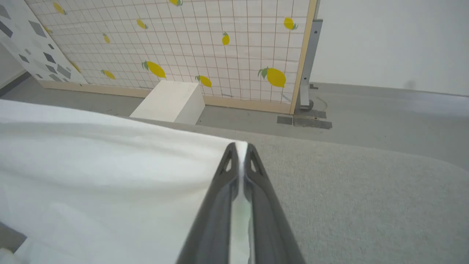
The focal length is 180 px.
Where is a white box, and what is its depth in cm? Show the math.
Pixel: (168, 101)
Edge pixels: (145, 98), (204, 104)
Apparent size = √((204 − 145)² + (104 − 98)²) = 59 px
True size ≈ 28.9 cm
Depth = focal length × true size / apparent size = 180 × 28.9 / 59 = 88.2 cm
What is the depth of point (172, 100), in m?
0.826
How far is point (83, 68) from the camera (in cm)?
101.8
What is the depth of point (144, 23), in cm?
71.9
